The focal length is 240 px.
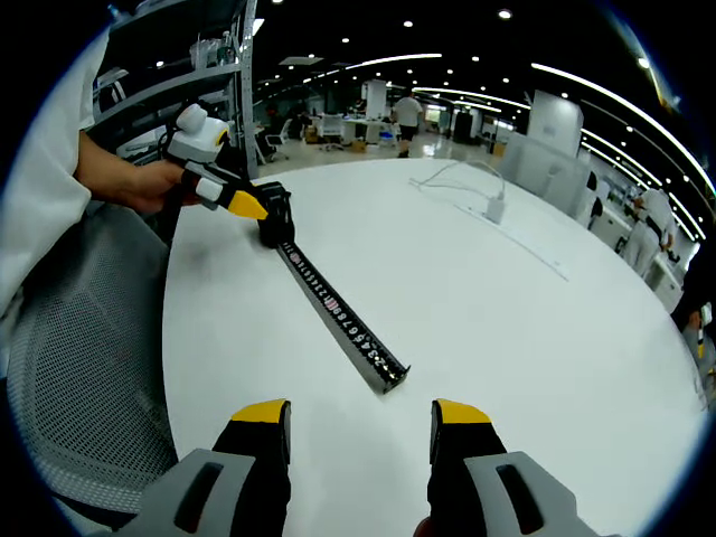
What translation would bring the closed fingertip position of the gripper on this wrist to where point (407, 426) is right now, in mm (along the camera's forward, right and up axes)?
(25, 31, -44)

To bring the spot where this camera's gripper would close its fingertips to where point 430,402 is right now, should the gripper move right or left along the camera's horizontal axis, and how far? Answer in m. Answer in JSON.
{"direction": "right", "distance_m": 0.051}

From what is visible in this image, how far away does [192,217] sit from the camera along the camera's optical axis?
1.440ft

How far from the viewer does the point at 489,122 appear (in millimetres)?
3936

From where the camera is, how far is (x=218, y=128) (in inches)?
8.37

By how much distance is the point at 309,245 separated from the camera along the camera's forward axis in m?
0.34

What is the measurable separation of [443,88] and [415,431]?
6.34m

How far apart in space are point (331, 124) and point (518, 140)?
159.67 inches

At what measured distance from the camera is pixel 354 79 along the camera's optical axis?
13.171 ft

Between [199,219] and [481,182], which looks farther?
[481,182]

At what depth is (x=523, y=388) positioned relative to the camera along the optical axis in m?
0.17

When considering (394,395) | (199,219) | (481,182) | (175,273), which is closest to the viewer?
(394,395)

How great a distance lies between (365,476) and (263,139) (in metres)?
4.71

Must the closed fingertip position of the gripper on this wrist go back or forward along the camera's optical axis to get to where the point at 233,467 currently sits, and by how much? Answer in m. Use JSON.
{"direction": "back", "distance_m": 0.076}

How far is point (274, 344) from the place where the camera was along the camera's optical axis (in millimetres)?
205

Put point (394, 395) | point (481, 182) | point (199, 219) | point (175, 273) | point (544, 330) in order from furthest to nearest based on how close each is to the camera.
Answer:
point (481, 182) > point (199, 219) > point (175, 273) > point (544, 330) > point (394, 395)

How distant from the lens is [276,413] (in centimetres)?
8.5

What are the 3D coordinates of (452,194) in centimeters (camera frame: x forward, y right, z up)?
(50.5, 21.8, 21.3)

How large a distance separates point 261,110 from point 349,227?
5498 mm

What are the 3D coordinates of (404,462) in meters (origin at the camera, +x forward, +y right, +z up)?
(0.130, 0.031, -0.125)

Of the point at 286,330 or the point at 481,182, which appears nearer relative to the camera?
the point at 286,330

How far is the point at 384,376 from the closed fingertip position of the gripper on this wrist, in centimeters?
5.4

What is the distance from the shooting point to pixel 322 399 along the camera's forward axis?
165 mm

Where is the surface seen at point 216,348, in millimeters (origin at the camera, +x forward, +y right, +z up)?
(196, -141, -64)

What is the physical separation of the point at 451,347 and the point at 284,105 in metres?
5.83

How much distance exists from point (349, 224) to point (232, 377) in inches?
11.40

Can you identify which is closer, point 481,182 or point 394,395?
point 394,395
